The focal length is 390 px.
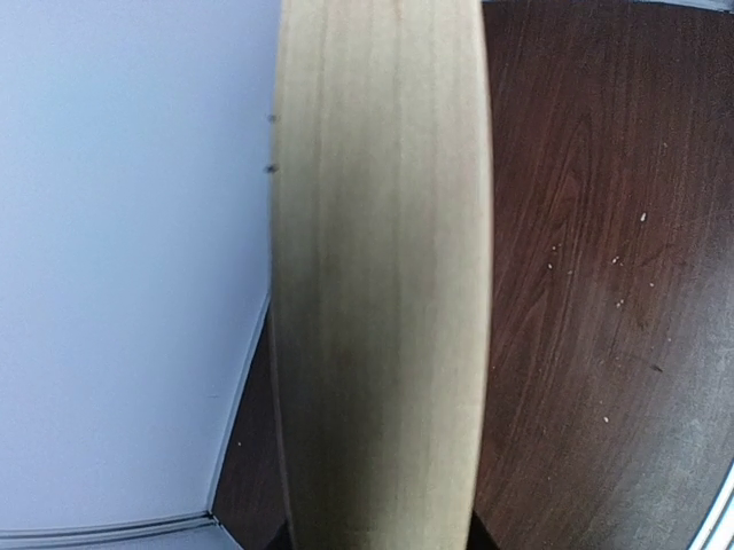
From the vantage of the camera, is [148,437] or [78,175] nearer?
[78,175]

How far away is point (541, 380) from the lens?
1.279ft

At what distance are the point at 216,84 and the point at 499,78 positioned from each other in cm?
42.6

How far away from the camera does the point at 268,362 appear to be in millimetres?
641

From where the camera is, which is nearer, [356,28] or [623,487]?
[356,28]

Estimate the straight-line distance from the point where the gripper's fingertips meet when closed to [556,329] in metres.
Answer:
0.36

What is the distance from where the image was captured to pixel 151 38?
0.40m

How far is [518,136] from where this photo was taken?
0.46 meters

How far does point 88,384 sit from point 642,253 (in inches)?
30.01

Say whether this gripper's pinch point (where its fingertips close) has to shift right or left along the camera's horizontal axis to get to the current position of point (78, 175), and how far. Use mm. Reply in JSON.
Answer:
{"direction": "left", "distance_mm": 396}

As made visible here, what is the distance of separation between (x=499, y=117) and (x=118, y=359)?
66.7cm

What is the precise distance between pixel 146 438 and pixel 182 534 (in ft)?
0.84

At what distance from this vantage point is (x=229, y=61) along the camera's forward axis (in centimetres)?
50.3

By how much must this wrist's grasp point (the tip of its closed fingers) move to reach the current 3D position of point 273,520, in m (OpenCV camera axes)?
(-0.179, 0.350, 0.473)

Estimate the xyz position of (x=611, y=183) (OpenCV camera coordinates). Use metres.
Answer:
(0.274, -0.120, 0.382)

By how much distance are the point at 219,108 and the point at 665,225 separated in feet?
2.04

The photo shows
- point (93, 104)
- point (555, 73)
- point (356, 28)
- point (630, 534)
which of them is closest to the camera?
point (356, 28)

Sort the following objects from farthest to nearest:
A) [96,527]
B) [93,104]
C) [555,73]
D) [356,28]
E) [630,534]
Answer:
[96,527] > [555,73] > [93,104] > [630,534] > [356,28]

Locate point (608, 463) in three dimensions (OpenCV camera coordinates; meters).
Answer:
(0.243, 0.186, 0.327)

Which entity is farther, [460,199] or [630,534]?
[630,534]

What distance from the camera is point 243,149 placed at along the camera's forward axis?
0.57 metres

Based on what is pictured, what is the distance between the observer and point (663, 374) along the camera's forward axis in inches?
12.42

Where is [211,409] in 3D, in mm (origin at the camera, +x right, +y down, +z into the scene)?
(-310, 231, 657)

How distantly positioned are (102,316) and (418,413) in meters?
0.58

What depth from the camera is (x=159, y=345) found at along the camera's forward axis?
21.72 inches

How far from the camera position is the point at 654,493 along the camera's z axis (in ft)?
0.95

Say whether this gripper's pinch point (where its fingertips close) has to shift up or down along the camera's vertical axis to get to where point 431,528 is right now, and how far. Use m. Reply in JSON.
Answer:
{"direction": "up", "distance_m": 0.017}
